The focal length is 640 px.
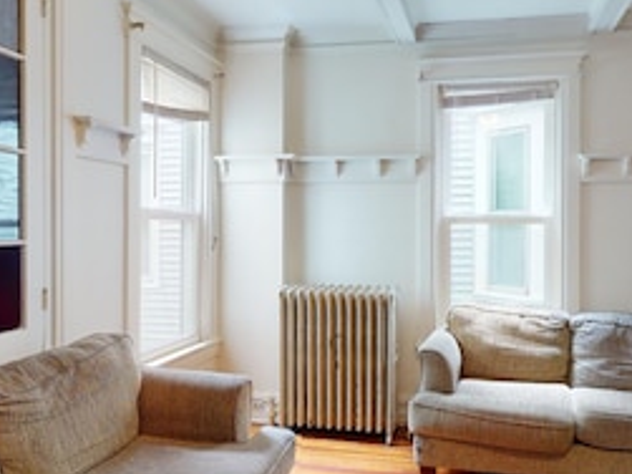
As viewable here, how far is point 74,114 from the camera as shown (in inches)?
112

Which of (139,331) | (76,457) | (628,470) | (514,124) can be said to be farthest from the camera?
(514,124)

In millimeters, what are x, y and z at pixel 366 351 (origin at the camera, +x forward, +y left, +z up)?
(3757, -310, -692)

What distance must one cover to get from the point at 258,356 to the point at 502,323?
157 cm

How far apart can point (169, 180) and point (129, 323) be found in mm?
997

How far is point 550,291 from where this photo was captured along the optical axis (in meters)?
3.81

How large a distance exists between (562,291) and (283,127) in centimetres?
203

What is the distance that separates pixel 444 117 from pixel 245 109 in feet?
4.19

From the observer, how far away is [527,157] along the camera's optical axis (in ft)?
13.0

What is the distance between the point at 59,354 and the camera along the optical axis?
236 centimetres

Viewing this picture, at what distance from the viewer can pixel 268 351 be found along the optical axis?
4.09 meters

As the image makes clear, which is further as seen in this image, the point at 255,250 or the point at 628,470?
the point at 255,250

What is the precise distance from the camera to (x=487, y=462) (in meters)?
2.91

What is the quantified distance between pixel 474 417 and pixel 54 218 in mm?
2021

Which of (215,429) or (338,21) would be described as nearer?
(215,429)

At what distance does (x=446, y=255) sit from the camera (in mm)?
4016

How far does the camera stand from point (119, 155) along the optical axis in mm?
3170

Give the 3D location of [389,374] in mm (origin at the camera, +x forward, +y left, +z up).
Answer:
(3709, -442, -822)

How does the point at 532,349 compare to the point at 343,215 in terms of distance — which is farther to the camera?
the point at 343,215

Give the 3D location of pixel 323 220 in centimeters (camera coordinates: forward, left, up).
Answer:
(420, -6, 9)

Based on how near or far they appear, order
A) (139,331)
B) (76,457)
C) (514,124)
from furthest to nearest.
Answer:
(514,124) → (139,331) → (76,457)

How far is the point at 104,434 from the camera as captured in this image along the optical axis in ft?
7.58

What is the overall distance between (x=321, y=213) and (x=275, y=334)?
83 cm
